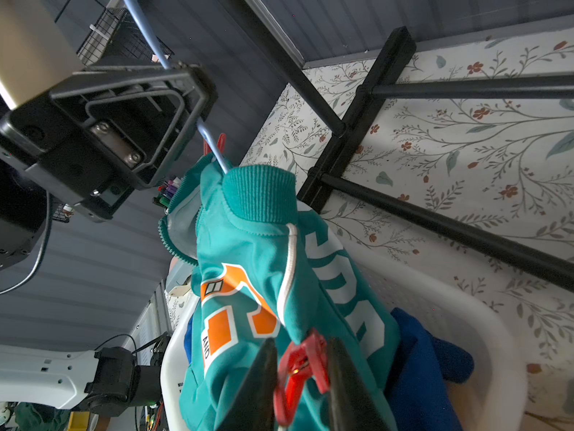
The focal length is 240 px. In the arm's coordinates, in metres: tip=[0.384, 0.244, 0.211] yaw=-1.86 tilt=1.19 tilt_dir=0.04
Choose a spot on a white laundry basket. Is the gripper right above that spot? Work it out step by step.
White laundry basket: pixel (488, 402)
Where the gripper would land: (310, 353)
Gap right in the image ~ 0.044 m
Gap up in the image ~ -0.014 m
Image right, in the arm's axes = (cos(yaw), sin(yaw)) = (cos(-1.86), sin(-1.86)) = (-0.285, -0.958)
Image up, in the arm's axes = (-sin(yaw), cos(yaw)) = (0.958, -0.285)
Move = gap right * image right + gap up * image up = 0.044 * (-0.285, -0.958) + (-0.014) * (0.958, -0.285) = (-0.026, -0.038) m
Target = tip + move = (0.384, 0.244) + (-0.026, -0.038) = (0.358, 0.206) m
Length of the move = sqrt((-0.026)**2 + (-0.038)**2) = 0.046 m
Lined up (within 0.02 m)? 0.046 >= 0.02, so no
